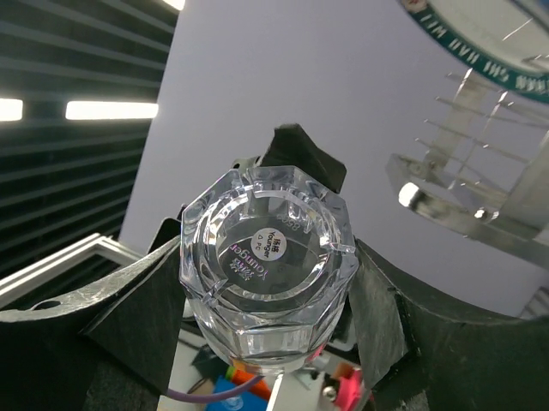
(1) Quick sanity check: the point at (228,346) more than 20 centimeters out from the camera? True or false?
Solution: false
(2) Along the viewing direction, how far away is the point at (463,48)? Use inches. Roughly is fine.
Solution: 15 inches
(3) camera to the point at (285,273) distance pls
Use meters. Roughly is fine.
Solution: 0.12 meters
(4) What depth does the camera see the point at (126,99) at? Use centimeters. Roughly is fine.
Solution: 276 centimeters
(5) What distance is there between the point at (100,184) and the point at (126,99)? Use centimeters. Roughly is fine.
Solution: 81 centimeters
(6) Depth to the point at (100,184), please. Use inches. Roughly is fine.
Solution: 118 inches
